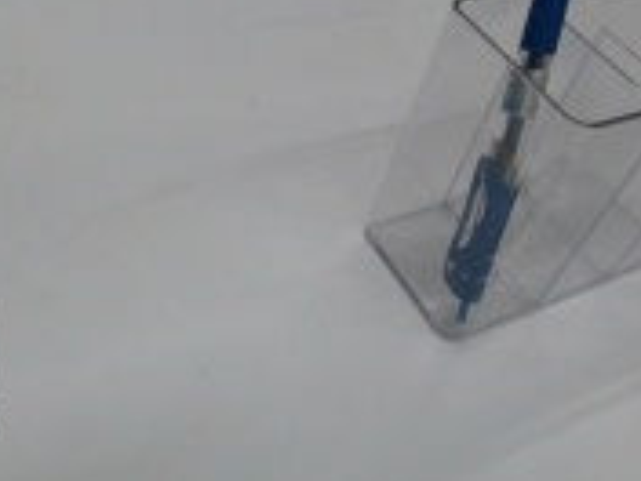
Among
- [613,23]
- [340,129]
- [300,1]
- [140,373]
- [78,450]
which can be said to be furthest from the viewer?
[300,1]

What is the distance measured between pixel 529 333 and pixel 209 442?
128mm

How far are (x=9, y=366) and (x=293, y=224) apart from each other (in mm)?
116

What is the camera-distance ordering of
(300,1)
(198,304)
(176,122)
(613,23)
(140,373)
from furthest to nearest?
(300,1), (176,122), (613,23), (198,304), (140,373)

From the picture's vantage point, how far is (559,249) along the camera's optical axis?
0.268m

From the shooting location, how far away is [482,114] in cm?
23.9

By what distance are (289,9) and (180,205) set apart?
15.4 centimetres

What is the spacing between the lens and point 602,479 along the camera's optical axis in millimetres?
259

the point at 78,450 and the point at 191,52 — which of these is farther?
the point at 191,52

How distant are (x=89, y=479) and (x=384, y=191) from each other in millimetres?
145

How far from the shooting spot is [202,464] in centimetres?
23.2

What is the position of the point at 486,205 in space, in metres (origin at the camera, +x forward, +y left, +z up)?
(0.248, -0.052, 0.011)

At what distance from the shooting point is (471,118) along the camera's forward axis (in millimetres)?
243

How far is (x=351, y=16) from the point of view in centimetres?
41.3

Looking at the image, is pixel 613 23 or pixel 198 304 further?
pixel 613 23

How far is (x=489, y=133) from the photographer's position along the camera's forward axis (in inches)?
9.37

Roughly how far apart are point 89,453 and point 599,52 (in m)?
0.229

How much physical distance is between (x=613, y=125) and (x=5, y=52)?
9.79 inches

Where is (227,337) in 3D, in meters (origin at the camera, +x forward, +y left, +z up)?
(0.264, 0.031, -0.032)

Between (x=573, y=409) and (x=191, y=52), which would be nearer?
(x=573, y=409)

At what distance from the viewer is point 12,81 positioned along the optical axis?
322 millimetres

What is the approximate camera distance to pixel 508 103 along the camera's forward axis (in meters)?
0.229

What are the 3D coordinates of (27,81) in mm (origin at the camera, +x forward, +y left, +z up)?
(324, 121, 65)
